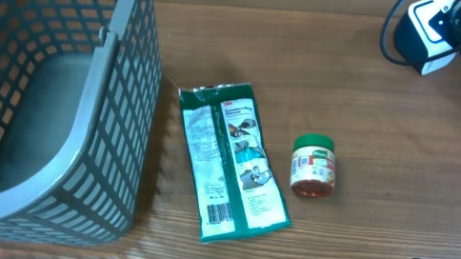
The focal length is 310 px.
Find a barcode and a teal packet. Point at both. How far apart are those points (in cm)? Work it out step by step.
Barcode: at (218, 210), depth ≈ 47.2 cm
Teal packet: at (239, 197), depth ≈ 48.4 cm
Difference in the image plane ≈ 3.7 cm
Depth difference = 48.4 - 47.2 = 1.2 cm
Total distance = √(difference in the image plane² + depth difference²) = √(3.7² + 1.2²) = 3.9 cm
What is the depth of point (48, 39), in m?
0.57
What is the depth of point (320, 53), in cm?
65.0
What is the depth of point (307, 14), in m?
0.70
